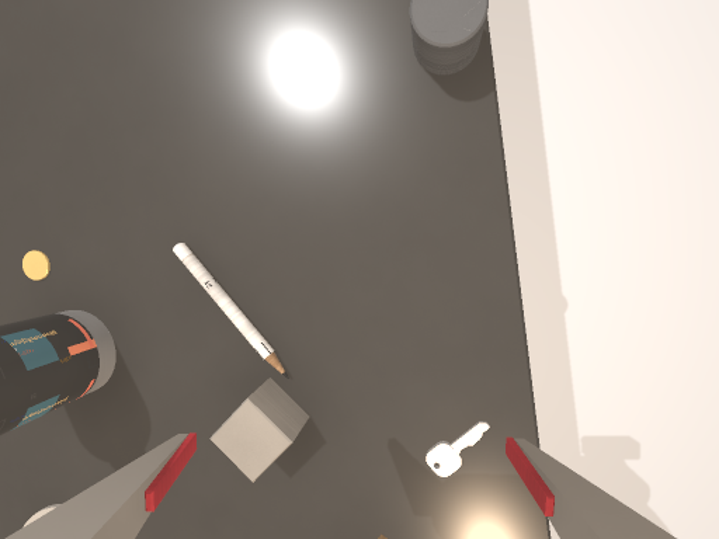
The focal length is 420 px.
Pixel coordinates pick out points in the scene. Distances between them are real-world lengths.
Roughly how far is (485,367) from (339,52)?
8.19 inches

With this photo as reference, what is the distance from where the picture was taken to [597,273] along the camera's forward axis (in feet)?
2.823

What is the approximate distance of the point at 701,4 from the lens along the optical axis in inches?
31.00

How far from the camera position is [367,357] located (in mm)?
267

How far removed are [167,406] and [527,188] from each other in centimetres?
79.1

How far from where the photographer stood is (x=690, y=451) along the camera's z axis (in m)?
0.862

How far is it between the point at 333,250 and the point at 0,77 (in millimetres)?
264

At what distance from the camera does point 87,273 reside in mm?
296

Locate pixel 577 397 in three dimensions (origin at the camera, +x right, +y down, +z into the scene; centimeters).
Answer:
(45.9, 27.0, 88.9)

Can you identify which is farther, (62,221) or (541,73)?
(541,73)

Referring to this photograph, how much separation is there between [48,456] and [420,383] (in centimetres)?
28.4

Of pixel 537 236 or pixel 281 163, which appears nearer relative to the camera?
pixel 281 163

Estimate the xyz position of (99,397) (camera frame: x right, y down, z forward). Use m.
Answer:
(-0.187, 0.092, 0.304)

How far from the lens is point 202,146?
27.3 centimetres

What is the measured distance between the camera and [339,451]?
27.6 cm

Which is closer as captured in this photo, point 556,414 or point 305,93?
point 305,93

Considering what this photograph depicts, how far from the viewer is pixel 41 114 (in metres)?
0.290
